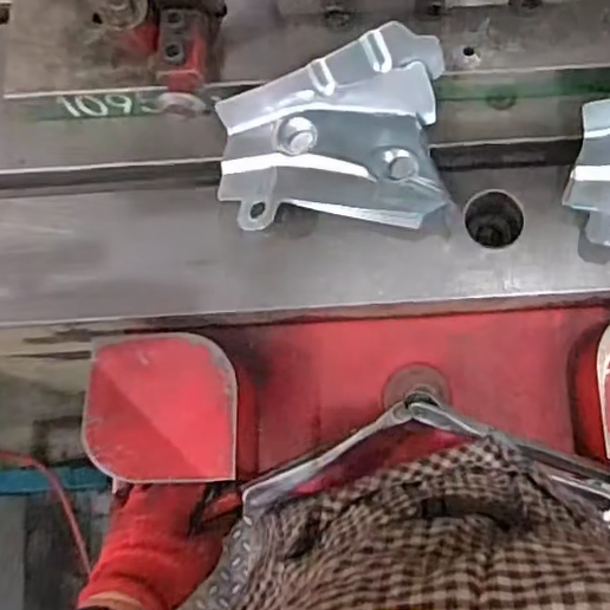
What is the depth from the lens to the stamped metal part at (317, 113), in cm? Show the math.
Edges: (216, 113), (437, 115)
Physical size parallel to the image plane ≈ 18.6 cm
Size in pixels = sqrt((437 - 216)^2 + (115 - 113)^2) = 221 px
Focal length ≈ 680 px
Depth = focal length * physical size / size in pixels = 680 * 18.6 / 221 = 57.2 cm
